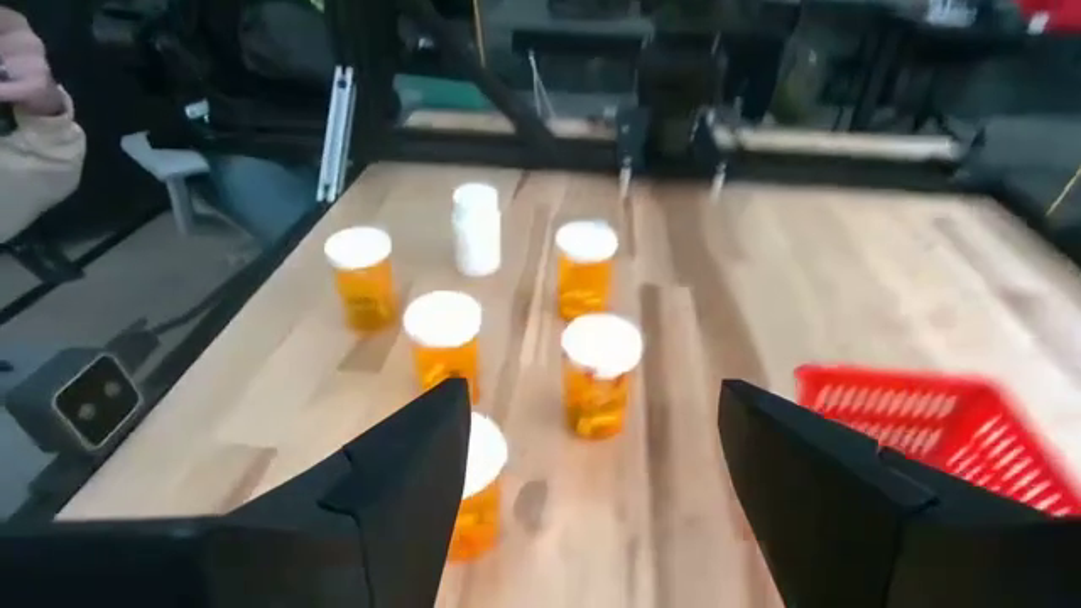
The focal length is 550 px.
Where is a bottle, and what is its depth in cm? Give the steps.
Pixel: (475, 217)
Edges: (477, 183), (477, 276)
Size in the image = 276 - 183 = 93 px
Actual size ≈ 7.8 cm
Depth = focal length · actual size / size in the image = 550 · 7.8 / 93 = 46.1 cm
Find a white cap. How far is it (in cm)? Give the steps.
Pixel: (602, 336)
Edges: (561, 346), (642, 346)
Size in the image = 642 - 561 = 81 px
Actual size ≈ 4.6 cm
Depth = focal length · actual size / size in the image = 550 · 4.6 / 81 = 31.2 cm
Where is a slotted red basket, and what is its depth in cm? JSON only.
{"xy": [943, 419], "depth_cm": 31.5}
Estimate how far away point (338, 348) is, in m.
0.40
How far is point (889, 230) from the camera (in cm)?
56.2
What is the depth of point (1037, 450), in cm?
27.0
